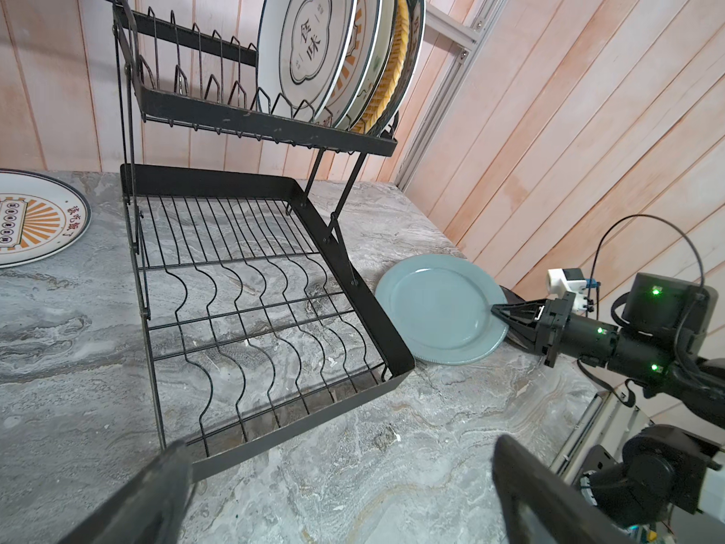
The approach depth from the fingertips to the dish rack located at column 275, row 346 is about twenty-seven centimetres.
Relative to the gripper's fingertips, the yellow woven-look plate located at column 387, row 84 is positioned five centimetres right, twelve centimetres up and thirty-one centimetres forward.
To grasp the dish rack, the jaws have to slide left.
